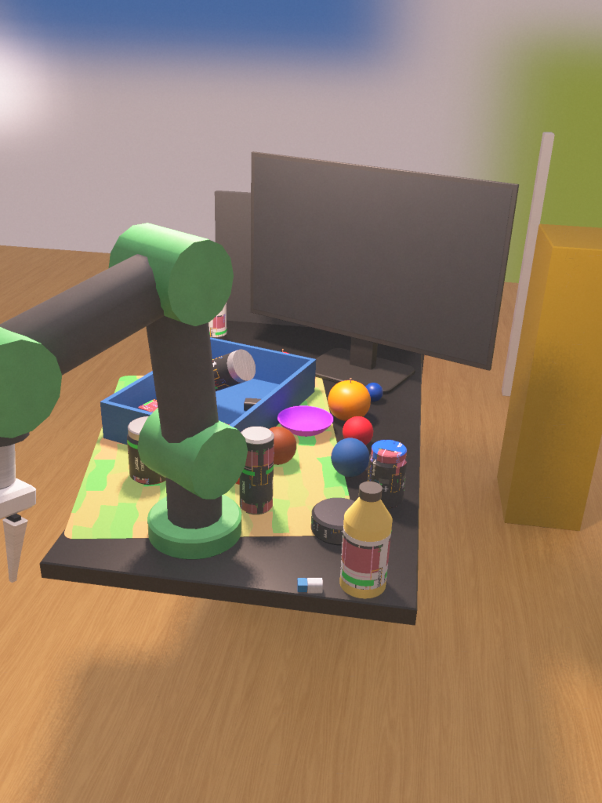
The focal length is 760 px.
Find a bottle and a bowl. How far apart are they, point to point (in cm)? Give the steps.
Bottle: at (233, 369), depth ≈ 141.7 cm
Bowl: at (305, 420), depth ≈ 149.9 cm
Difference across the image ≈ 16.5 cm
Depth difference = 149.9 - 141.7 = 8.2 cm
Distance = √(difference across the image² + depth difference²) = √(16.5² + 8.2²) = 18.4 cm
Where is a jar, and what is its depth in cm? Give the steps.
Location: (389, 470)
Edge pixels: (368, 472), (404, 476)
Size in the image = √((404 - 368)² + (476 - 472)²) = 36 px
Real size ≈ 5.7 cm
Depth = focal length × real size / size in the image = 760 × 5.7 / 36 = 120.3 cm
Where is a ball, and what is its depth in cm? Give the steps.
Location: (358, 430)
Edge pixels: (344, 425), (372, 433)
Size in the image = √((372 - 344)² + (433 - 425)²) = 29 px
Real size ≈ 5.4 cm
Depth = focal length × real size / size in the image = 760 × 5.4 / 29 = 141.5 cm
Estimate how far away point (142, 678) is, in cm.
210.2
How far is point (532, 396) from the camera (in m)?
2.613
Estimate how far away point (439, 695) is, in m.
2.081
